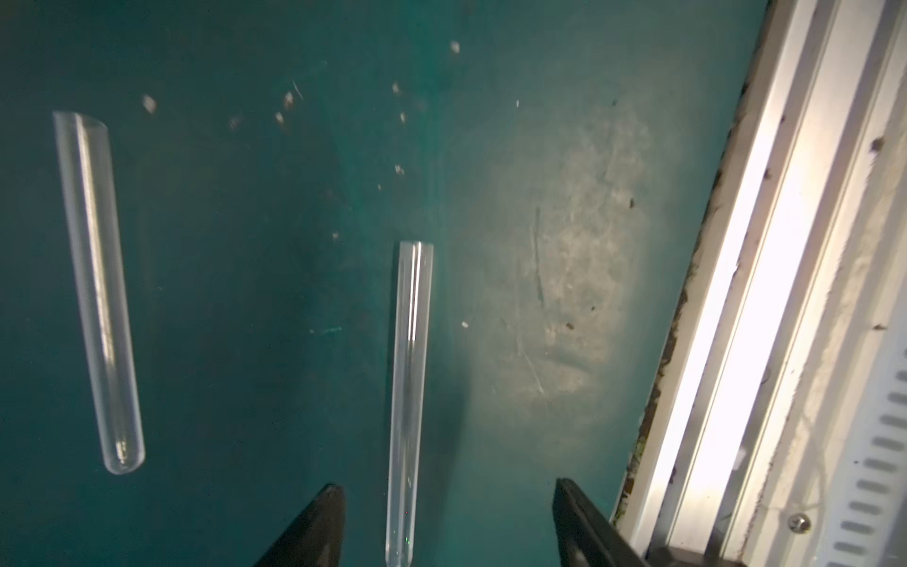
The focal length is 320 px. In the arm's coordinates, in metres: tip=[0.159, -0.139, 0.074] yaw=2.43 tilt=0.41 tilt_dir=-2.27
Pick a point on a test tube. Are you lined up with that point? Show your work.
Test tube: at (83, 144)
Going straight down, the gripper lands at: (449, 405)
Gap right in the picture ~ -0.167 m
Gap up in the picture ~ 0.117 m
Picture right, in the arm's axes = (cos(yaw), sin(yaw)) = (cos(2.43), sin(2.43)) = (-0.757, 0.653)
Picture up, in the arm's axes = (-sin(yaw), cos(yaw)) = (-0.653, -0.757)
Move = gap right * picture right + gap up * picture up = -0.167 * (-0.757, 0.653) + 0.117 * (-0.653, -0.757) = (0.050, -0.198) m
Target = tip + move = (0.159, -0.139) + (0.050, -0.198) = (0.209, -0.337) m
Distance to move = sqrt(0.050**2 + (-0.198)**2) = 0.204 m
Lined up (within 0.02 m)? 0.204 >= 0.02, so no
